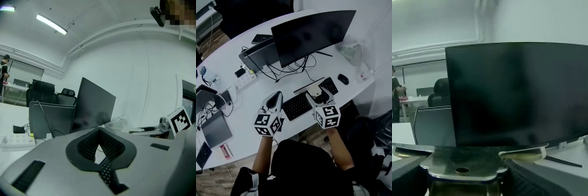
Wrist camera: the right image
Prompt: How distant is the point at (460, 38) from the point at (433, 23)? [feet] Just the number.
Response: 2.9

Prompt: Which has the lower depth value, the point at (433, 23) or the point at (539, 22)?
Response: point at (539, 22)

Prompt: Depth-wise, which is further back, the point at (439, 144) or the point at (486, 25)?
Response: point at (486, 25)

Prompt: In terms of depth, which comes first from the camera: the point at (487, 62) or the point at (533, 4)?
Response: point at (487, 62)

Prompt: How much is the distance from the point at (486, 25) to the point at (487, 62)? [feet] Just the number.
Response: 10.8

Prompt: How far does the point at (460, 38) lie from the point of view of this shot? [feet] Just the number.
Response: 10.0

